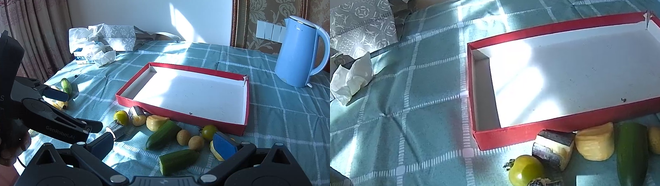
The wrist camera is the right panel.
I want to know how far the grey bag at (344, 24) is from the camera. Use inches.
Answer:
approx. 17.5 in
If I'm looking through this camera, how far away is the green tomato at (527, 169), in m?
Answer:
approx. 0.250 m
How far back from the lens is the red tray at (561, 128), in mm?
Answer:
approx. 287 mm
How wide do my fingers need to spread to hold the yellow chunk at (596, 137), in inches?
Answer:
approx. 1.6 in
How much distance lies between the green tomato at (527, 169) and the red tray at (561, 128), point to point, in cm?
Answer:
approx. 6.6 cm
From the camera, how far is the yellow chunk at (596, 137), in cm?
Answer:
approx. 26.3 cm
